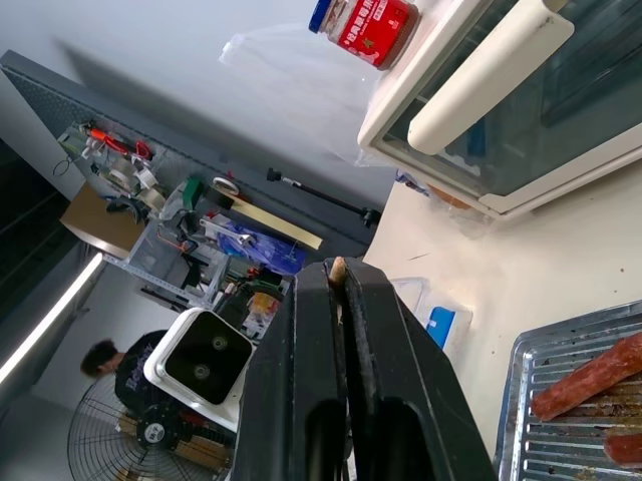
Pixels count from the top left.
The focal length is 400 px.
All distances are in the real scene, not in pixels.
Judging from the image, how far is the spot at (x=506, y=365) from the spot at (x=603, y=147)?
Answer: about 7.4 inches
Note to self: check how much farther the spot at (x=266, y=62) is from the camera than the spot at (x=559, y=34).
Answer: about 12.4 inches
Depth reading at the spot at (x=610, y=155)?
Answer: about 11.1 inches
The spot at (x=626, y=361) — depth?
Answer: about 8.7 inches
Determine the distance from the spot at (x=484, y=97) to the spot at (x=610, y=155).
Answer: about 5.0 inches
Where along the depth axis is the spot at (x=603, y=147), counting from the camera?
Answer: about 11.1 inches
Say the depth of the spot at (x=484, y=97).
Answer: about 9.2 inches
